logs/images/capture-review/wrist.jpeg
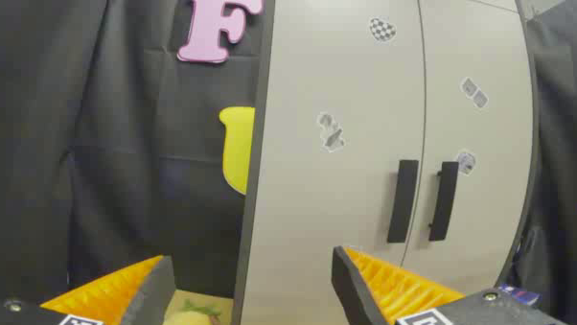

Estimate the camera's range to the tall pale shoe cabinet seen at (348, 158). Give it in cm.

48

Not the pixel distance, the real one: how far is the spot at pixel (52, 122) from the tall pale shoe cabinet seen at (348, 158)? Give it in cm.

89

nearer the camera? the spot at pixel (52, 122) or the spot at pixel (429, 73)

spot at pixel (429, 73)

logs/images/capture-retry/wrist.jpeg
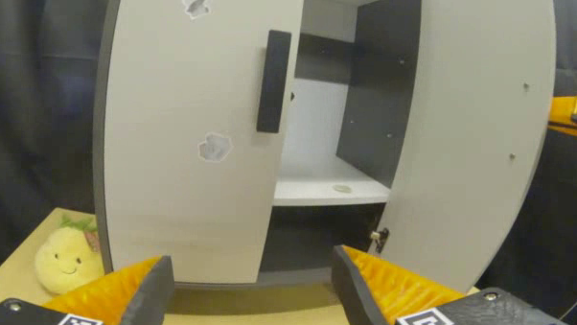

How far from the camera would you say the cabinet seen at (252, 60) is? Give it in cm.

42

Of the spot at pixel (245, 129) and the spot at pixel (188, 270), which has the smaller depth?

spot at pixel (245, 129)

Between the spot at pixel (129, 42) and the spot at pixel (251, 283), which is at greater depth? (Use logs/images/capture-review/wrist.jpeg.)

spot at pixel (129, 42)

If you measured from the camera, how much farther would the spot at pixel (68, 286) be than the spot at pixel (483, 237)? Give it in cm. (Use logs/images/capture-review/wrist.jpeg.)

30

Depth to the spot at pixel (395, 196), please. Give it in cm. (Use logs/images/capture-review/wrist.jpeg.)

47

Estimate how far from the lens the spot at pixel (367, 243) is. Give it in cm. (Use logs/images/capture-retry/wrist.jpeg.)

71

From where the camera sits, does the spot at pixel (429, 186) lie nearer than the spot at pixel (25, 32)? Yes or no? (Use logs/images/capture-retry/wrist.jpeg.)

yes

